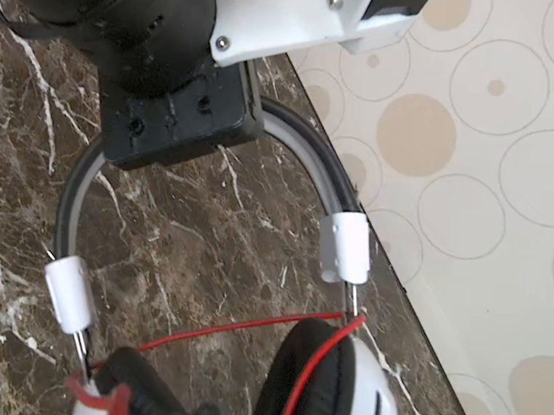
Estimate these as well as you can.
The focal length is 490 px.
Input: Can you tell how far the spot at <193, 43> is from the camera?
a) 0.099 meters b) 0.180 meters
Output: b)
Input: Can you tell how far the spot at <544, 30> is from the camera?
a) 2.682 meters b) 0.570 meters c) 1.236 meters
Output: b)
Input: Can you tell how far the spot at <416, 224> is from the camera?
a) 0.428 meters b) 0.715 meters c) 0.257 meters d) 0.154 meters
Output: b)
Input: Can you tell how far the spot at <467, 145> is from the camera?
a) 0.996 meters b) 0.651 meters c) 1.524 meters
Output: b)
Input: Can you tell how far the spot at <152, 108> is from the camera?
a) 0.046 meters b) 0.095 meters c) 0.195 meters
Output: c)
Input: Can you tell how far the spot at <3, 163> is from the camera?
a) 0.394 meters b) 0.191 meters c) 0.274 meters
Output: a)
